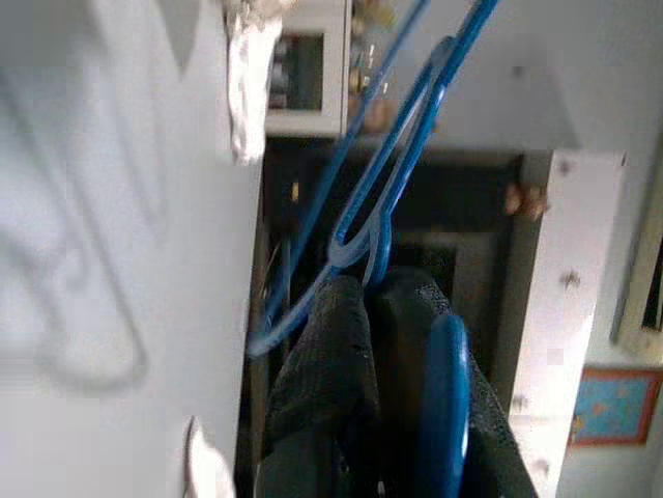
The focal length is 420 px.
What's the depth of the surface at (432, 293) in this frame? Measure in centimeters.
7.9
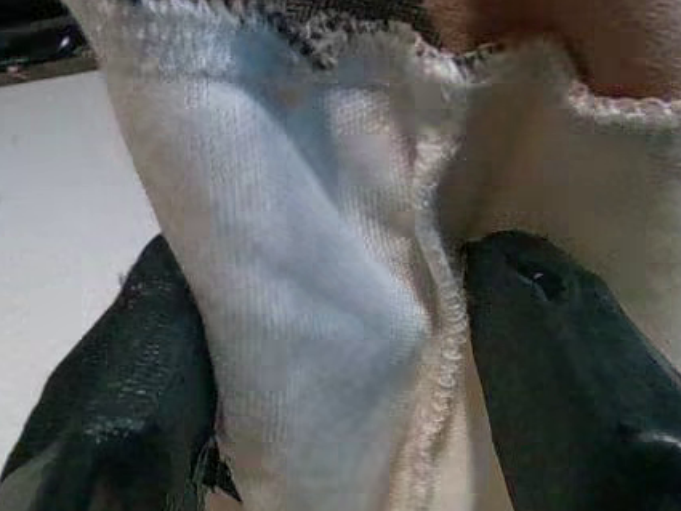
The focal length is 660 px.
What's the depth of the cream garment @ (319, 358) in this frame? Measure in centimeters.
7.8
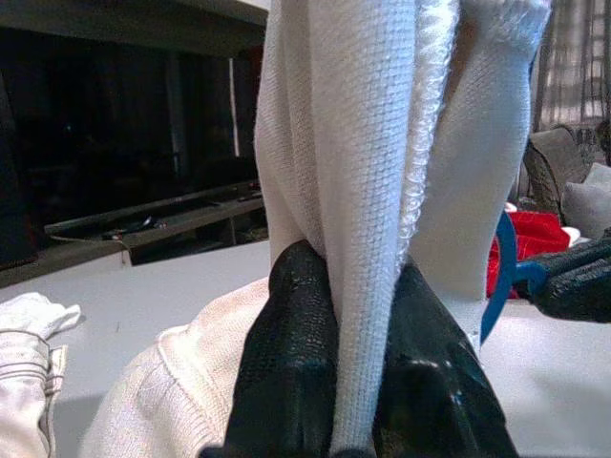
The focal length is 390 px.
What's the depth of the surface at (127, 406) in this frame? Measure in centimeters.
12.1
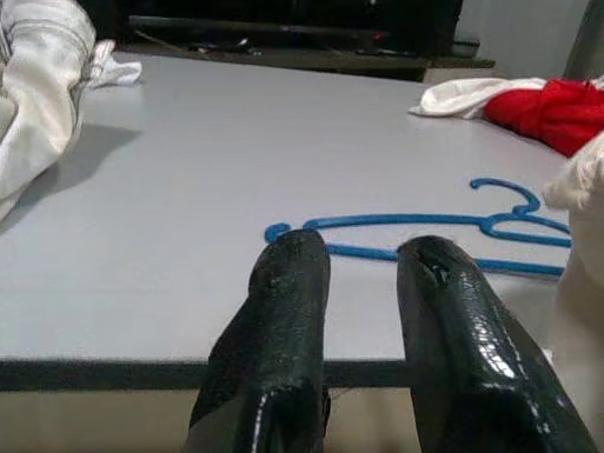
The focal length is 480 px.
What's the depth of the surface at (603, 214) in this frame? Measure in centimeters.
16.9
